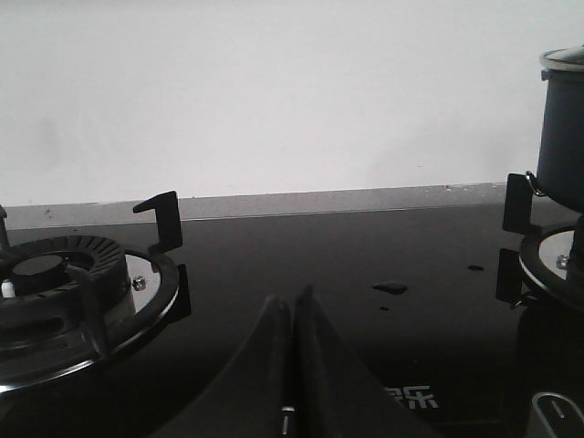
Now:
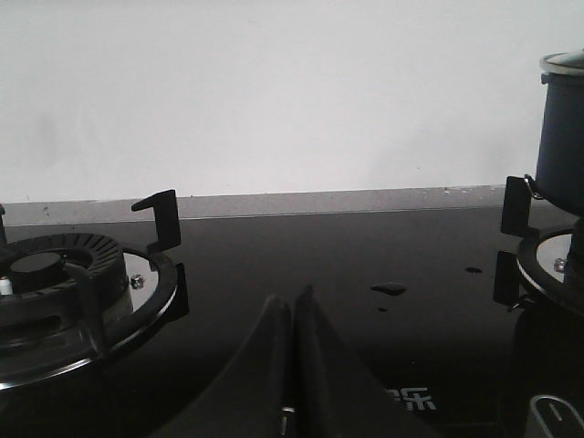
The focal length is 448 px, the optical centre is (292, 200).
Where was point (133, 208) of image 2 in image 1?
[135, 210]
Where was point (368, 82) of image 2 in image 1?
[368, 81]
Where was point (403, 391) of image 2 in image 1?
[405, 389]
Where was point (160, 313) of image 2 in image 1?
[162, 314]
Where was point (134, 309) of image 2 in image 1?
[136, 311]
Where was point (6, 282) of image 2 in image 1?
[9, 285]
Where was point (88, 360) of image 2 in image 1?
[90, 362]
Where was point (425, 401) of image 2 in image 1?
[428, 400]
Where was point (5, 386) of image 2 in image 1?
[7, 388]
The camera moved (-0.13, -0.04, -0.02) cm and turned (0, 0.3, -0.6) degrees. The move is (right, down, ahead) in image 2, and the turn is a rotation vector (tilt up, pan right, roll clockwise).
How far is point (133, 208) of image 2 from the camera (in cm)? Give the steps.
Match in image 1: (135, 210)
Lens distortion: small
Without the rotation = (135, 210) rotated by (0, -0.3, 0.6) degrees = (132, 208)
Parallax in x = 132 - 133 = -1 px, too small to triangulate
Depth by eye ≈ 35.5 cm
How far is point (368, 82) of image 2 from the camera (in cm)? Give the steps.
Match in image 1: (368, 81)
Lens distortion: small
Without the rotation = (368, 81) rotated by (0, -0.3, 0.6) degrees = (367, 82)
Parallax in x = 367 - 368 = -1 px, too small to triangulate
Depth by eye ≈ 53.5 cm
